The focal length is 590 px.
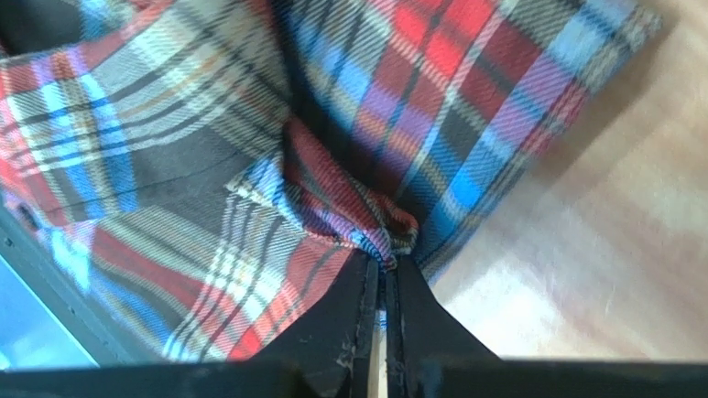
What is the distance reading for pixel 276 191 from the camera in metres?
0.155

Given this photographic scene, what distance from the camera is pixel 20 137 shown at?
0.172 meters

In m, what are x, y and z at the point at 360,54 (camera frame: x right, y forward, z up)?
(0.002, 0.140, 0.034)

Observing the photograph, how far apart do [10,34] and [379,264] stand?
0.151m

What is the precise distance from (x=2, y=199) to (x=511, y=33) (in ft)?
1.413

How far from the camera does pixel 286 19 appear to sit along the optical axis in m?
0.149

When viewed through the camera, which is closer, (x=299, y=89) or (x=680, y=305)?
(x=680, y=305)

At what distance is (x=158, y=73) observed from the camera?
0.483ft

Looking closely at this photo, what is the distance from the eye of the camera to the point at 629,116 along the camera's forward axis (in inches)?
4.61

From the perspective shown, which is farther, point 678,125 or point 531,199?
point 531,199

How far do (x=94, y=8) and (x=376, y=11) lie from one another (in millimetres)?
91

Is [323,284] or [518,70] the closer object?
[518,70]

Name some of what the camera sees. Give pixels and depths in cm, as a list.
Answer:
- shirt (223, 118): 14.7 cm

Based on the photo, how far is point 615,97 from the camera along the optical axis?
0.117m

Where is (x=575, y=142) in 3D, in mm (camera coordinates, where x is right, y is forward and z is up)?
(49, 128, 13)

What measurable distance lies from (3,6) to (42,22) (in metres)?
0.018

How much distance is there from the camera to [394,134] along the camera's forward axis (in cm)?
14.3

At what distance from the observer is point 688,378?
0.033 metres
